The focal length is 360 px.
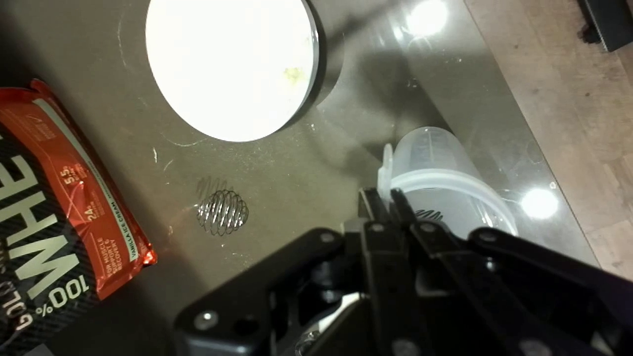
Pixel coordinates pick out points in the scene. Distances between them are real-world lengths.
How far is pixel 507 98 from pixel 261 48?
0.232 metres

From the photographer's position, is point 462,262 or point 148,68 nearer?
point 462,262

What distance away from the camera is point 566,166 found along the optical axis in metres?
1.213

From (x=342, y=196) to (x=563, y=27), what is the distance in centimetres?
107.4

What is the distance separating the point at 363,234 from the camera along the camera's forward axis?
12.4 cm

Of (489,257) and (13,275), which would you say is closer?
(489,257)

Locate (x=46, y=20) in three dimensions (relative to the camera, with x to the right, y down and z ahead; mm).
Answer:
(-330, -193, 441)

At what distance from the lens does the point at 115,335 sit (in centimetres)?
61.9

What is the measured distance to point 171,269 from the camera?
20.96 inches

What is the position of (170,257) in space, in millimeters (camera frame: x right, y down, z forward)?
(-214, 115, 524)

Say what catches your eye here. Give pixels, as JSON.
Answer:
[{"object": "handle", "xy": [387, 170]}, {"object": "wire whisk ball", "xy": [222, 212]}]

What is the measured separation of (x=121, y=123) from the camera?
1.522 feet

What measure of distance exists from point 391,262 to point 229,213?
0.395 metres

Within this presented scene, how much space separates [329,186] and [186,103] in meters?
0.177

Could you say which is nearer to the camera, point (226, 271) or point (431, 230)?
point (431, 230)

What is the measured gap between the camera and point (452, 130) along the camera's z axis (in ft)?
1.198

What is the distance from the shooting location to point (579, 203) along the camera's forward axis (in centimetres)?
124.1

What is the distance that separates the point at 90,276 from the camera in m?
0.431
